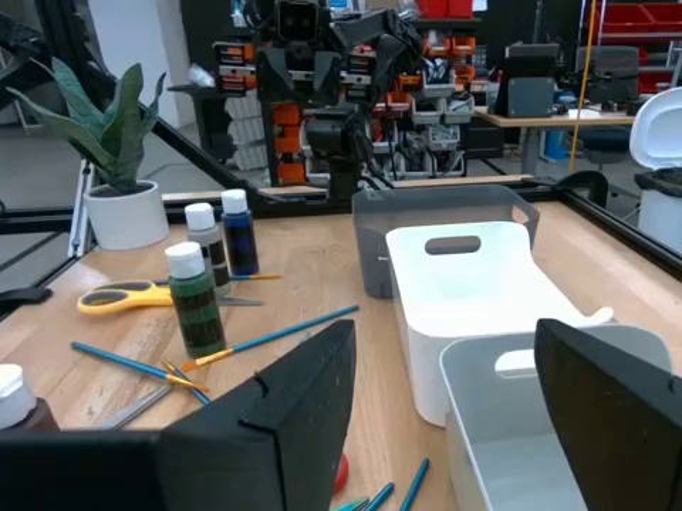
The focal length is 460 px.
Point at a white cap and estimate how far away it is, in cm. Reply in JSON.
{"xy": [185, 254], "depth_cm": 36.3}
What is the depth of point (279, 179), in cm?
283.6
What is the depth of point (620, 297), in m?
0.482
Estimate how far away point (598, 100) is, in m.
2.805
